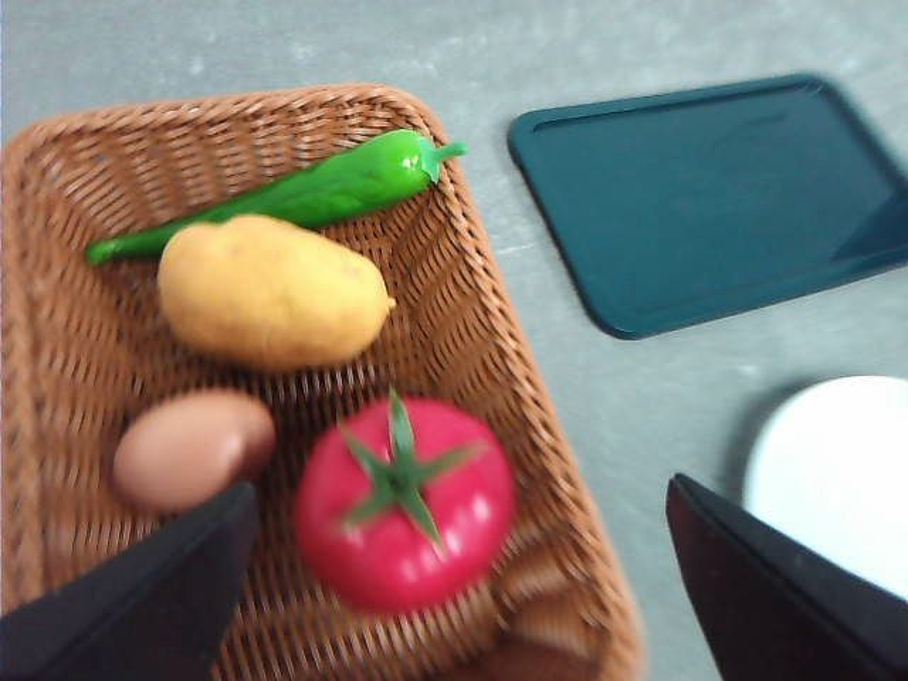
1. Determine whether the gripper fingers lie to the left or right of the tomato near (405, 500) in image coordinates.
Right
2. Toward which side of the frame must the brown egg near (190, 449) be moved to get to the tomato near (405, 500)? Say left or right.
Right
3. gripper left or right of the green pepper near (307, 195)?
Right
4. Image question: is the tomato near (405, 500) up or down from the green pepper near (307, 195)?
Down
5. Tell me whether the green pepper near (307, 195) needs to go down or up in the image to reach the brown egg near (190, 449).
Down
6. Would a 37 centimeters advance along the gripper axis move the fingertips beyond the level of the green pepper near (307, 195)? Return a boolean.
True
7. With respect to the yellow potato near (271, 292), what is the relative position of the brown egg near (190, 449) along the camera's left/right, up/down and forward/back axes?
Left 2.7 centimeters / down 6.0 centimeters / back 1.2 centimeters
